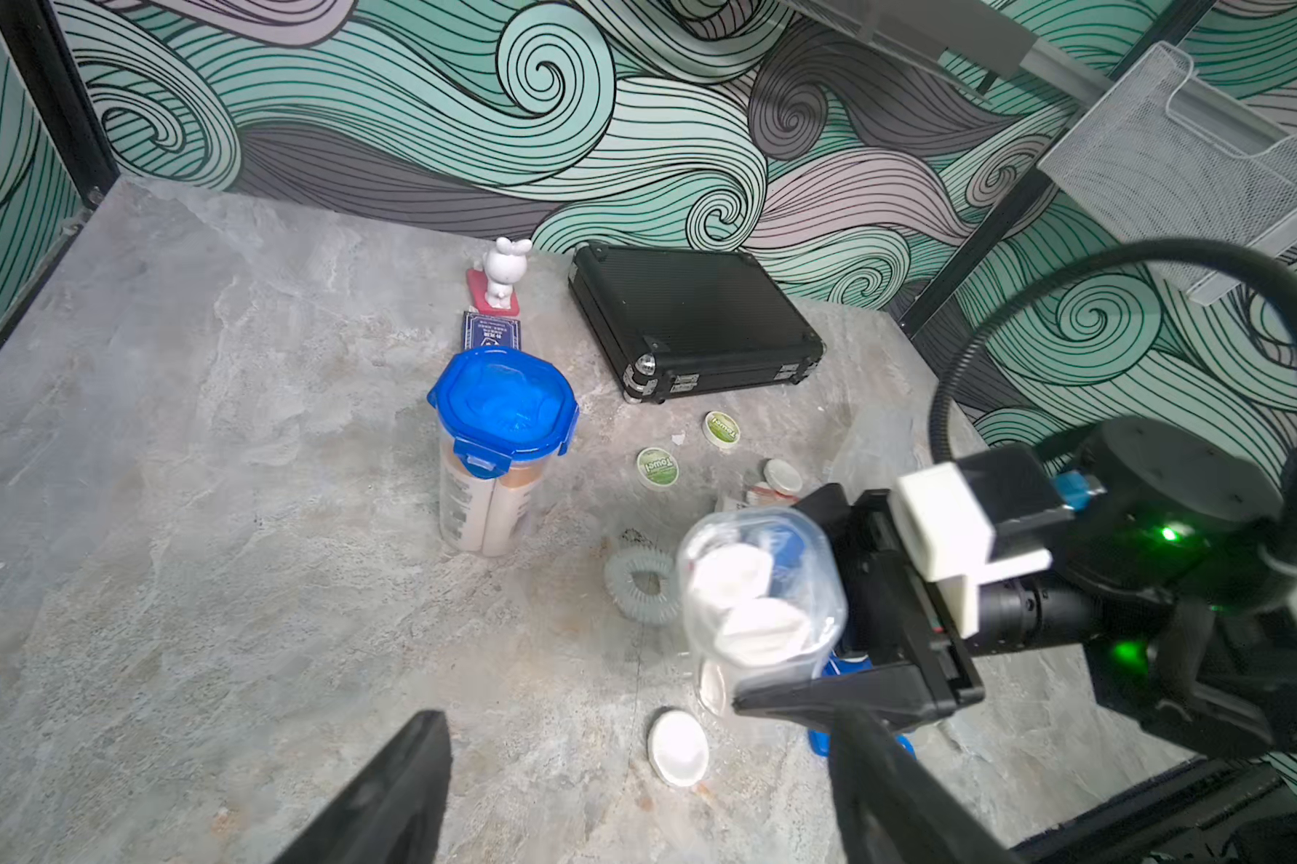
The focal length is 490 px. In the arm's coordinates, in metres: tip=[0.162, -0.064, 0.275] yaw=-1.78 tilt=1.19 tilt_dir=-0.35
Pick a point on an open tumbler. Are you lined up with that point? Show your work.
Open tumbler: pixel (743, 590)
Going straight down, the gripper lands at: (486, 830)
Gap right in the picture ≈ 0.070 m
Gap up in the picture ≈ 0.065 m
Picture right, in the arm's axes = (cos(yaw), sin(yaw)) = (cos(-1.78), sin(-1.78)) = (-0.208, -0.978)
Picture up, in the arm's axes = (-sin(yaw), cos(yaw)) = (0.978, -0.208)
Move = gap right × picture right + gap up × picture up = 0.070 × (-0.208, -0.978) + 0.065 × (0.978, -0.208) = (0.049, -0.082) m
Goal = tip + move = (0.162, -0.064) + (0.049, -0.082) = (0.211, -0.146) m
Length of the move = √(0.049² + (-0.082)²) = 0.096 m
Lined up (within 0.02 m)? 0.096 ≥ 0.02, so no
